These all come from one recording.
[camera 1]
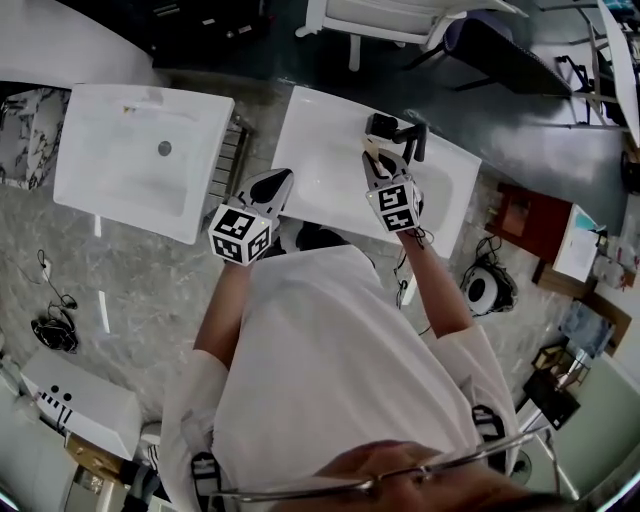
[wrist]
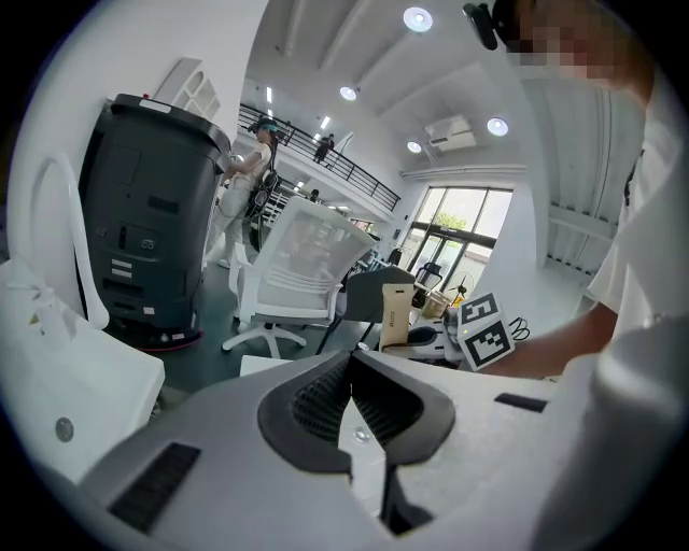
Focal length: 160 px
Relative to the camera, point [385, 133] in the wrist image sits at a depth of 4.68 metres.
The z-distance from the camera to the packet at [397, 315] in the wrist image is 0.24 metres.
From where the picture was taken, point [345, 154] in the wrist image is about 4.89 metres away.
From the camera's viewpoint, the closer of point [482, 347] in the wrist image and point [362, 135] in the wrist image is point [482, 347] in the wrist image.
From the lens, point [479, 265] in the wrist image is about 3.51 metres away.
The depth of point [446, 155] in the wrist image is 4.16 metres.
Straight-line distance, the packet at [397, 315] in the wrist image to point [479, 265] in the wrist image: 4.68 metres.
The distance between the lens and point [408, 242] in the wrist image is 5.63 metres.
